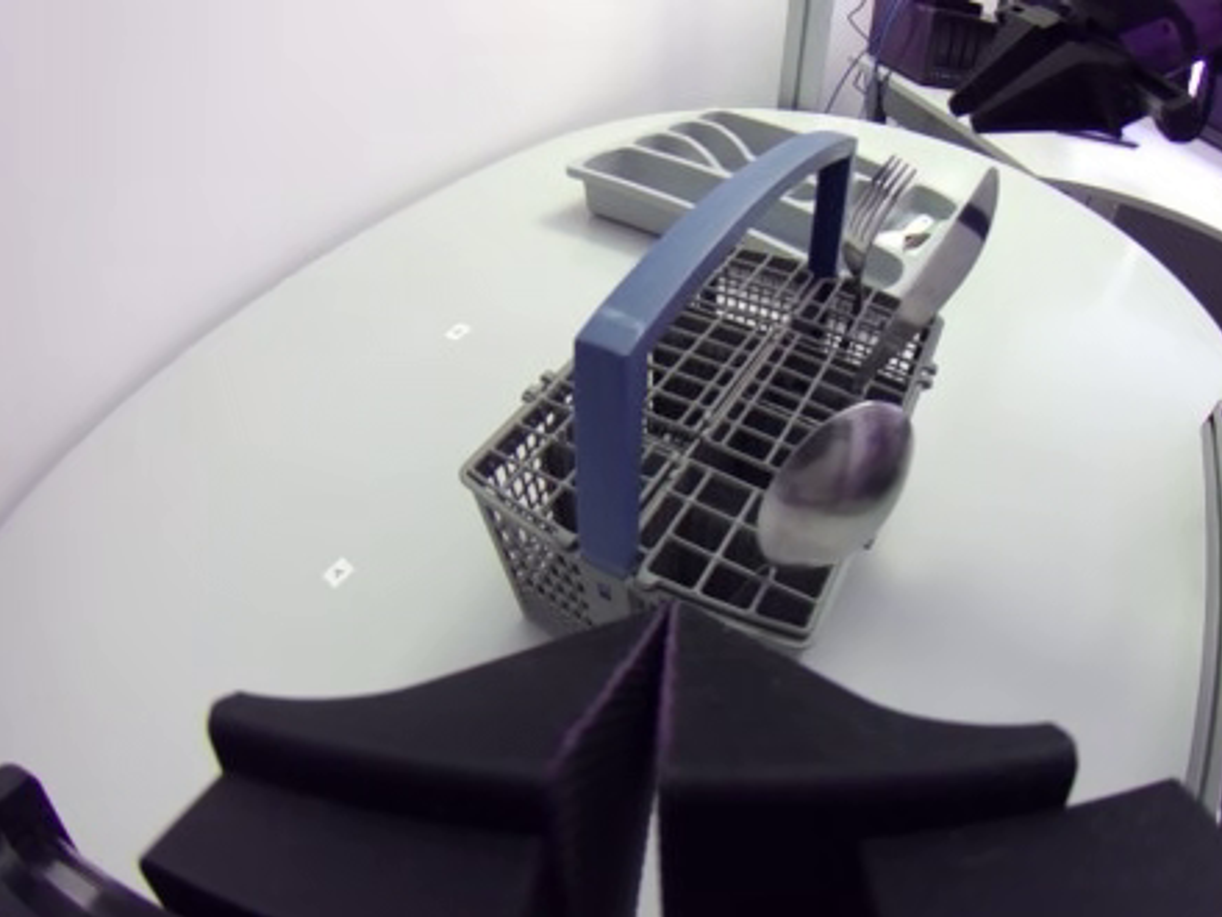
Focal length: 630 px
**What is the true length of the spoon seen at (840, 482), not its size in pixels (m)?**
Roughly 0.049 m.

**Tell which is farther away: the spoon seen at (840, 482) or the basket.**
The basket.

